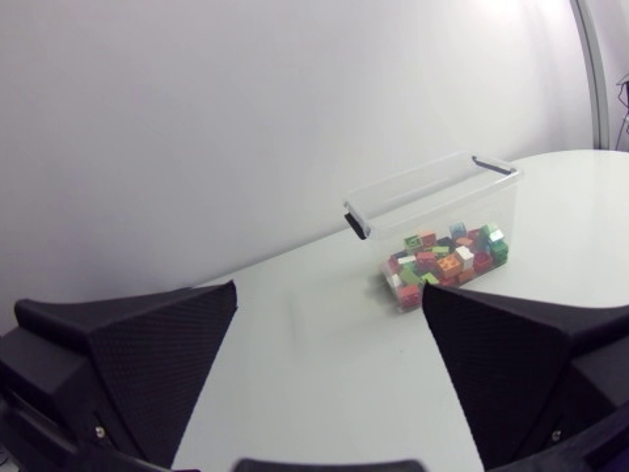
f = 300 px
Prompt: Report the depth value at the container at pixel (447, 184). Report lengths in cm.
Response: 54.9 cm

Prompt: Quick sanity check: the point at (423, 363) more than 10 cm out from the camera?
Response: Yes

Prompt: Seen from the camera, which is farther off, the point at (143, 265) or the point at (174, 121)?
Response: The point at (143, 265)

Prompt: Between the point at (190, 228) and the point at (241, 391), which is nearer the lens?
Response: The point at (241, 391)

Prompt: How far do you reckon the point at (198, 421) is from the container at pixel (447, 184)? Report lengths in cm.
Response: 62.9 cm

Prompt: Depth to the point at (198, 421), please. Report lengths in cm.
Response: 38.5 cm

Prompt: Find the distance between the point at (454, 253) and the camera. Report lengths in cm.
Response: 42.9 cm

